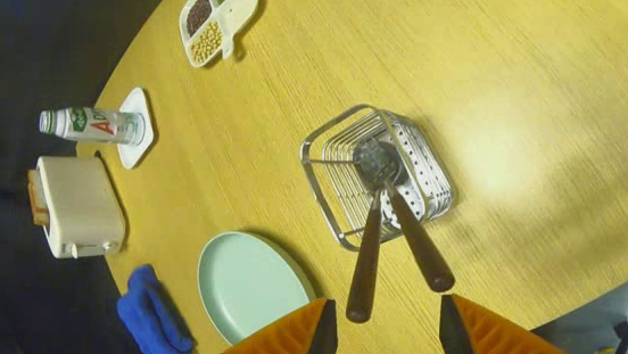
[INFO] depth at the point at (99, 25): 61.5 centimeters
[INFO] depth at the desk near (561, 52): 25.5 centimeters
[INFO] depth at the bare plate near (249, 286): 45.9 centimeters
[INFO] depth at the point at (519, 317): 27.7 centimeters
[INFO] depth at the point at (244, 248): 45.4 centimeters
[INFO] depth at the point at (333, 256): 39.2 centimeters
